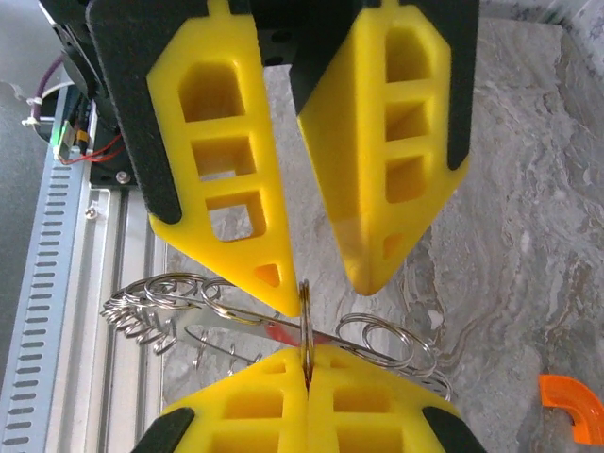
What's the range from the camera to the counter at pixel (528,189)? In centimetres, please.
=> 52.0 centimetres
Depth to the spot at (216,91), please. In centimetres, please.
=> 7.3 centimetres
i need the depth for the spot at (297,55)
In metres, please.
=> 0.109 metres
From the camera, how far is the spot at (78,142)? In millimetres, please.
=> 411 millimetres
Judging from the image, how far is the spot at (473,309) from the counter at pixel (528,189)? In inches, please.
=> 8.4 inches
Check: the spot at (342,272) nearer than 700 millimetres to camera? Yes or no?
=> Yes
